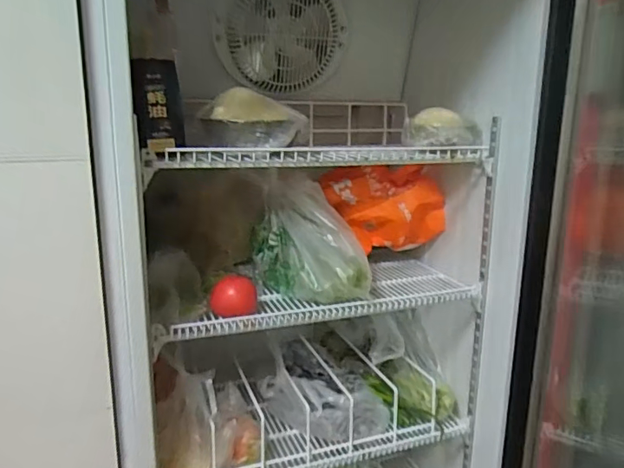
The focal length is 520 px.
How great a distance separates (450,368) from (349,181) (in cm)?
43.5

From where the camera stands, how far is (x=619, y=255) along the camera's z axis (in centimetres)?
103.6

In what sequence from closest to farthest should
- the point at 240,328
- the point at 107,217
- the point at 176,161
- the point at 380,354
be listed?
the point at 107,217, the point at 176,161, the point at 240,328, the point at 380,354

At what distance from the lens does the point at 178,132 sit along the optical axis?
71.8 cm

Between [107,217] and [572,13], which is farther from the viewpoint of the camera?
[572,13]

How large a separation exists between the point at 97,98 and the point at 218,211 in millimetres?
331

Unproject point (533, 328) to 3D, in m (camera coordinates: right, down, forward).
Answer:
(0.349, 0.150, 0.824)

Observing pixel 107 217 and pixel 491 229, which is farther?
pixel 491 229

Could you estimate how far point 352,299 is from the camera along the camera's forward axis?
826 millimetres

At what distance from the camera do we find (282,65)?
0.96m

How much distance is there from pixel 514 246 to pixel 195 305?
1.682 ft

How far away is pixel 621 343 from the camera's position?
102.2 cm

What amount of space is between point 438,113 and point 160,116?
45.0 cm

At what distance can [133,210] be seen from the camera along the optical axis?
0.62 m

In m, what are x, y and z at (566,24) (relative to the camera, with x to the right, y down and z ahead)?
(0.350, -0.288, 0.719)

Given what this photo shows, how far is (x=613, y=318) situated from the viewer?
1.00m

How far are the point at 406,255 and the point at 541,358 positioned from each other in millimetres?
359

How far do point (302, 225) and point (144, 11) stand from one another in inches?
15.06

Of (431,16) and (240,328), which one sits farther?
(431,16)

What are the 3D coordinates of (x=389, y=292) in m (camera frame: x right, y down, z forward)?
(0.133, 0.100, 0.897)

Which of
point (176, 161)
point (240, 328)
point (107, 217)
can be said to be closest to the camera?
point (107, 217)

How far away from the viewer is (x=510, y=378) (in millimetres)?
875

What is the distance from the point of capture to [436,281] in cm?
97.6
